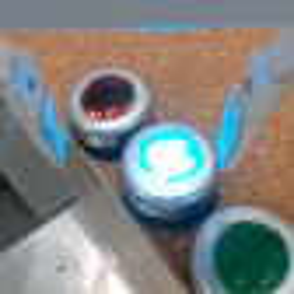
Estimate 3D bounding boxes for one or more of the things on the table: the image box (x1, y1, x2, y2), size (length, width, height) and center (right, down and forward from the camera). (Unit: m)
1. silver button with blue light: [119, 122, 220, 220], [0.065, 0.063, 0.045], [0.016, 0.021, 0.259] m

